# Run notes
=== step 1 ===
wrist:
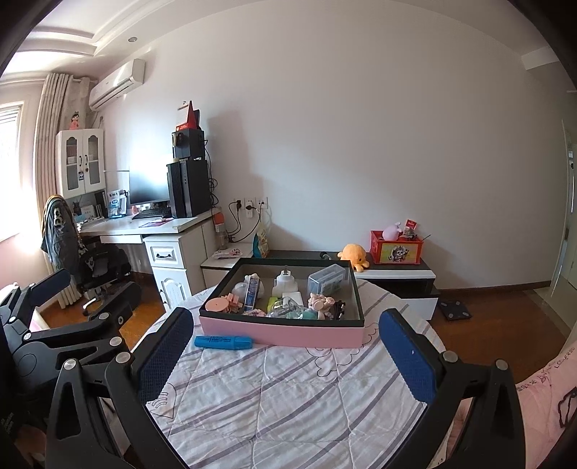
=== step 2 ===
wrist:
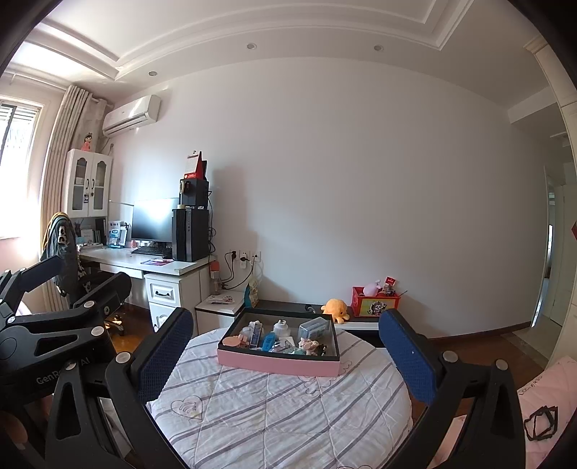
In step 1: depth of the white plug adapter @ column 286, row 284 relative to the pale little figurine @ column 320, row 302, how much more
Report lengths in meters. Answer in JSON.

{"result_m": 0.10}

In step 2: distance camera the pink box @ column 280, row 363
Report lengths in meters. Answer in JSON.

{"result_m": 0.44}

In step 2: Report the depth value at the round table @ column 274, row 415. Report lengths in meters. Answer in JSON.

{"result_m": 0.32}

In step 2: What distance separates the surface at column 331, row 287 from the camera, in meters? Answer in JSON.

{"result_m": 1.65}

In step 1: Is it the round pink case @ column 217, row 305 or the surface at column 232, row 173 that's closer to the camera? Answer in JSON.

{"result": "round pink case @ column 217, row 305"}

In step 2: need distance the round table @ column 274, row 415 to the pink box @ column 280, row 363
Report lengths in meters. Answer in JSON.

{"result_m": 0.14}

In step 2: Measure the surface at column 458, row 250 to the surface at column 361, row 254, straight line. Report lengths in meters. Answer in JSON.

{"result_m": 0.92}

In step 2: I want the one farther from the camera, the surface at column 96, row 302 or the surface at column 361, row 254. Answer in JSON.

{"result": "surface at column 361, row 254"}

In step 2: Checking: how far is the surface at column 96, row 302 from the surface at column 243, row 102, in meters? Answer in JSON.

{"result_m": 2.00}

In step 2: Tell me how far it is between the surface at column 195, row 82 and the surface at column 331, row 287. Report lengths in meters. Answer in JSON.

{"result_m": 2.32}

